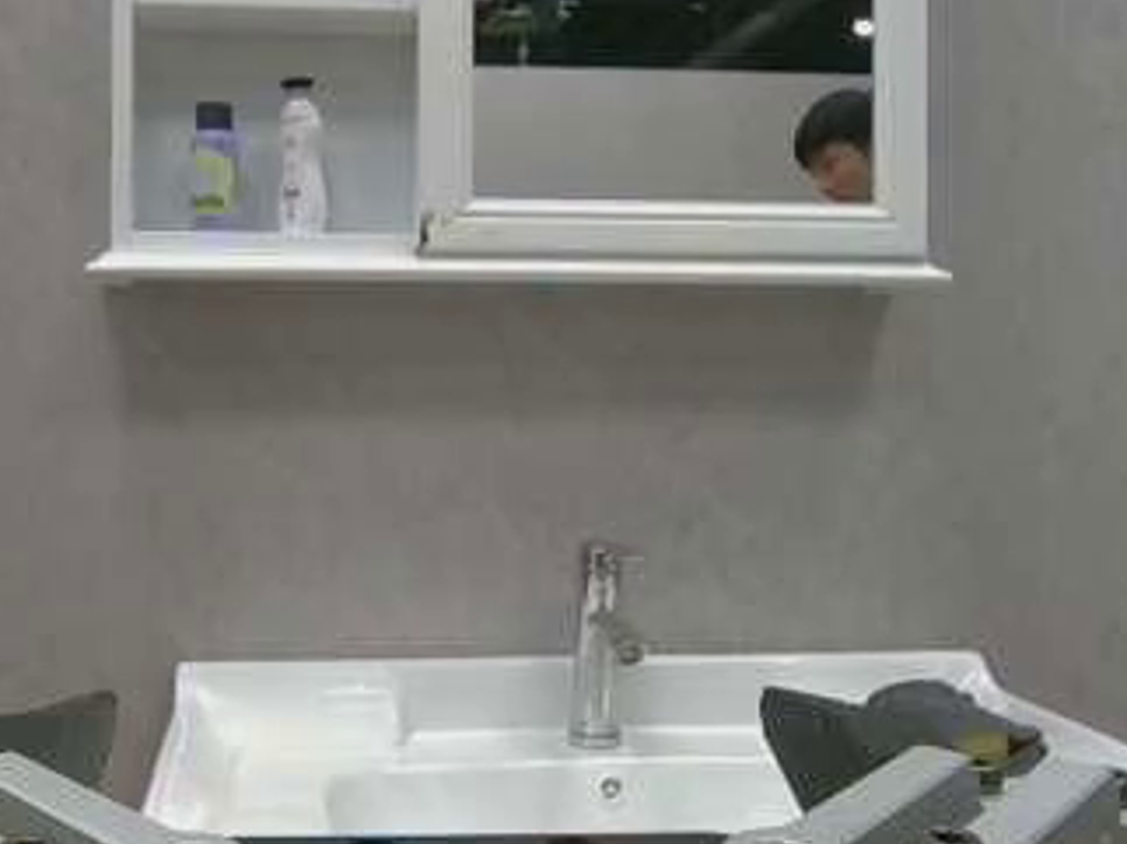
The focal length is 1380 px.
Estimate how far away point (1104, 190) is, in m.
1.404
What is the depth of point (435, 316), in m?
1.352
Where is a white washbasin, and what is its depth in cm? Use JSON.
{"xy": [439, 747], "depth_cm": 128.1}
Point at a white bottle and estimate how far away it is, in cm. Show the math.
Pixel: (299, 120)
Opposite edges: (304, 78), (304, 236)
Apparent size = 236 − 78 = 158 px
Physical size ≈ 14.6 cm
Depth = focal length × physical size / apparent size = 1380 × 14.6 / 158 = 127.5 cm
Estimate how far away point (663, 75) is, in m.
1.293
